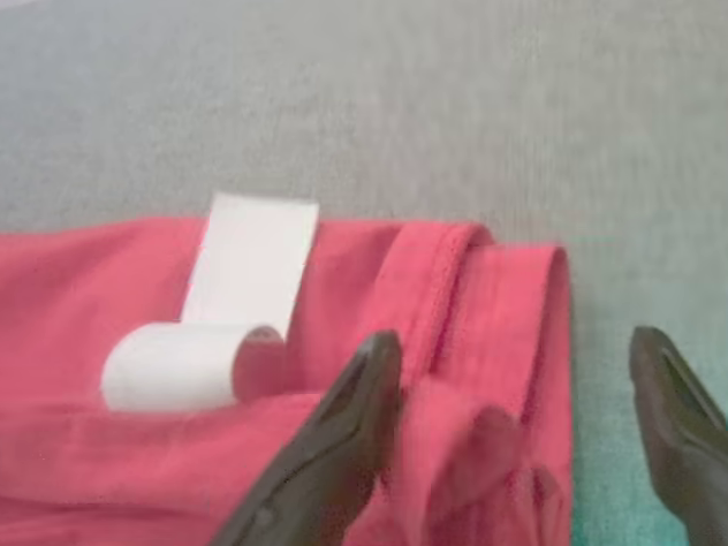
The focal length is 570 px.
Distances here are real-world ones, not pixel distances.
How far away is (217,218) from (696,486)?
0.118 meters

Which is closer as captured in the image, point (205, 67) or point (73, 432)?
point (73, 432)

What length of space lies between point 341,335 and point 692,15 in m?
0.155

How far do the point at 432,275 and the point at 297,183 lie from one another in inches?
2.83

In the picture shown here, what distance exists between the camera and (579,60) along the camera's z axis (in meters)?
0.174

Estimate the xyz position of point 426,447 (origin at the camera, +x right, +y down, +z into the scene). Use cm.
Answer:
(1.0, 2.9, 9.3)

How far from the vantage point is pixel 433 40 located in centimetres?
20.4

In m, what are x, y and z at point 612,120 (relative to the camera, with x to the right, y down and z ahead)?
(0.071, -0.045, 0.155)

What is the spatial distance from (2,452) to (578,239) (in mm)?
140

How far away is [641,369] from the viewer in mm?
89

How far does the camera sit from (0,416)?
14.8 cm

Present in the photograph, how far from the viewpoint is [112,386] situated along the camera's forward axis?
0.408ft

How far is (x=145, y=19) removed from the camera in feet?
0.977

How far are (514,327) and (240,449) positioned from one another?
0.189 ft

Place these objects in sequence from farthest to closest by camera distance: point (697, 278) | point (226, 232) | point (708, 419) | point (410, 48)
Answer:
1. point (410, 48)
2. point (226, 232)
3. point (697, 278)
4. point (708, 419)

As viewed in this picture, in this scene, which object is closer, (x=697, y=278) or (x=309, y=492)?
(x=309, y=492)

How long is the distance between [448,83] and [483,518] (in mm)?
138

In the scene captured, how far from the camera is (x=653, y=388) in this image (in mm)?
83

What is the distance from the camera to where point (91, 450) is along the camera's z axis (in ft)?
0.422

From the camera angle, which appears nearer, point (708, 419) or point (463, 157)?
point (708, 419)

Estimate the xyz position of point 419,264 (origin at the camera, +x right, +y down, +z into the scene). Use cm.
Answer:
(1.2, -0.2, 12.8)

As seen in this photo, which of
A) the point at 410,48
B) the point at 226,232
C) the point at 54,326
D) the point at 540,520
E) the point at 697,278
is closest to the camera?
the point at 540,520

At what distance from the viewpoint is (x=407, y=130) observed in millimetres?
179
